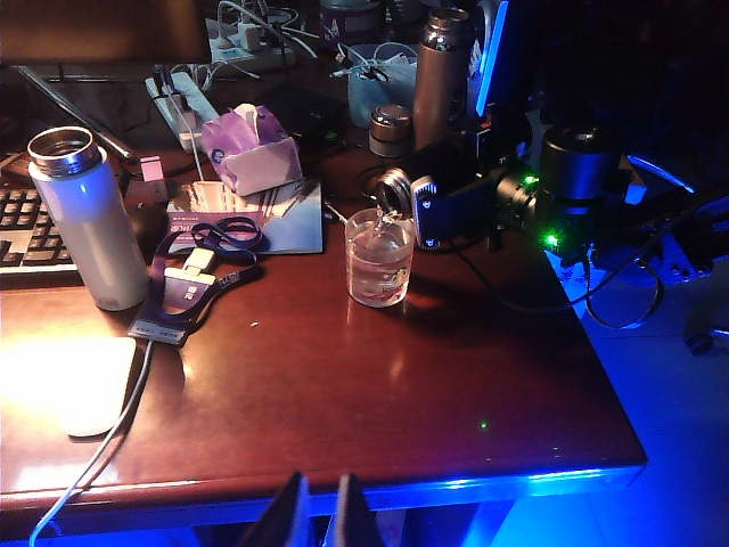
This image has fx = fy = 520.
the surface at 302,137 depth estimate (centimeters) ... 83
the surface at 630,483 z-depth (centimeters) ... 51
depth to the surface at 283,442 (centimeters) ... 49
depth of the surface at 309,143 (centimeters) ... 85
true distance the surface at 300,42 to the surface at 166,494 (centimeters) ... 97
